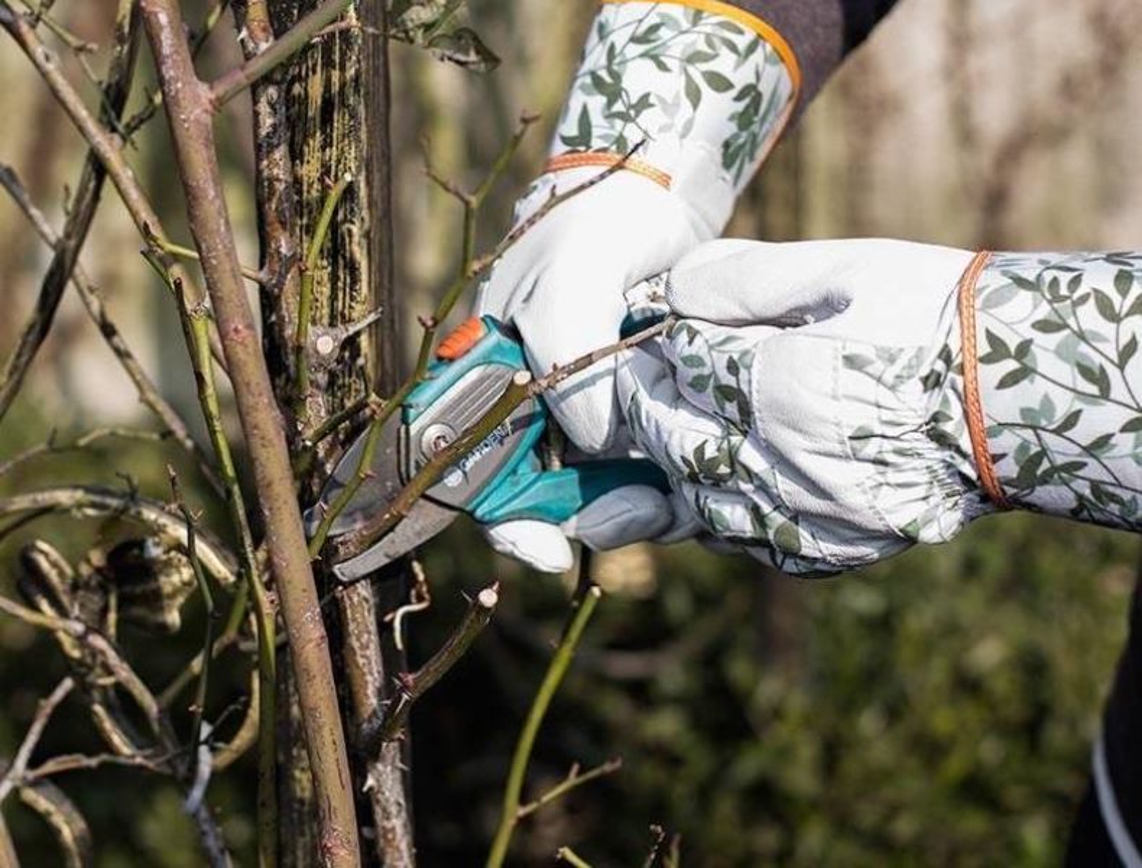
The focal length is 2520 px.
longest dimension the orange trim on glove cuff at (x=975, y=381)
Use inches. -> 3.3 inches
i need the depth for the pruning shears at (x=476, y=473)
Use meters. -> 0.951 meters
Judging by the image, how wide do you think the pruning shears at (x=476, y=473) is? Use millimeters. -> 70 millimeters
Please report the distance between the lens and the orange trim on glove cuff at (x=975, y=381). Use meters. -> 0.871 meters
